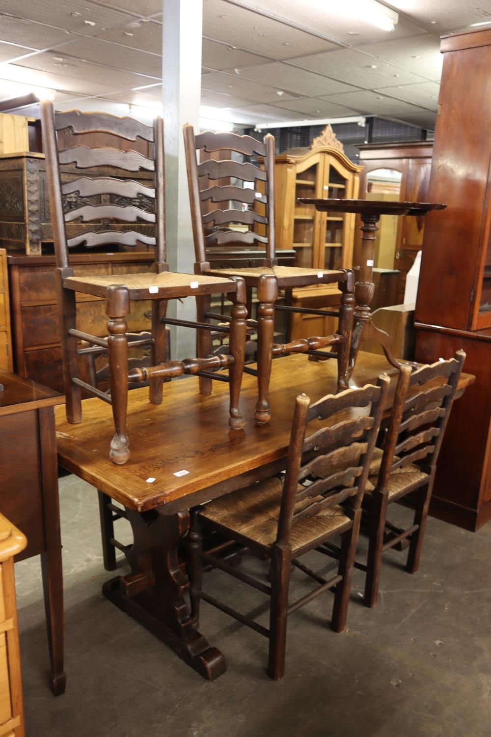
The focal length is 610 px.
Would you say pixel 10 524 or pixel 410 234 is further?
pixel 410 234

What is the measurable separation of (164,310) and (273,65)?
4.60 m

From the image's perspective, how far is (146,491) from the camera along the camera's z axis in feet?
4.91

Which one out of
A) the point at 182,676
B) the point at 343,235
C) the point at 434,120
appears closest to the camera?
the point at 182,676

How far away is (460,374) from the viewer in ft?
7.26

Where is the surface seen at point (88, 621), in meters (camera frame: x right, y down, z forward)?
(-0.53, 0.86, 2.05)

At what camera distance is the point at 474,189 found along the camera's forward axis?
2666 mm

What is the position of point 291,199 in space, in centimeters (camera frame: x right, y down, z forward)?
(34, -124, 445)

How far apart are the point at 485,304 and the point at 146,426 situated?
2.08 metres

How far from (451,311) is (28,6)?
3.68m

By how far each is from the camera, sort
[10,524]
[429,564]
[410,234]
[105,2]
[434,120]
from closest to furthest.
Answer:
[10,524] < [429,564] < [105,2] < [410,234] < [434,120]

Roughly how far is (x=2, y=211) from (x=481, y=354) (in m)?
2.40

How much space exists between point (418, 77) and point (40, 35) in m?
3.48

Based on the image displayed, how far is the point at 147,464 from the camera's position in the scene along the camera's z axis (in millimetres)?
1660

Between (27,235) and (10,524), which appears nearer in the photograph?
(10,524)

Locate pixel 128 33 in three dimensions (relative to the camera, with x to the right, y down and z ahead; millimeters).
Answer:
(-941, -2693, 4875)

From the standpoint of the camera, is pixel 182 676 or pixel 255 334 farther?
pixel 255 334

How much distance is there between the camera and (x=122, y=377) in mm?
1578

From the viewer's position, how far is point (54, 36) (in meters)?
5.07

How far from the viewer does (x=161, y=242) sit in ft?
6.84

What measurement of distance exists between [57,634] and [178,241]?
1832 mm

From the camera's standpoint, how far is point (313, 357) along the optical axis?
2.86 metres

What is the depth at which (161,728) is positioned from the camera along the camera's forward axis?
1.64m
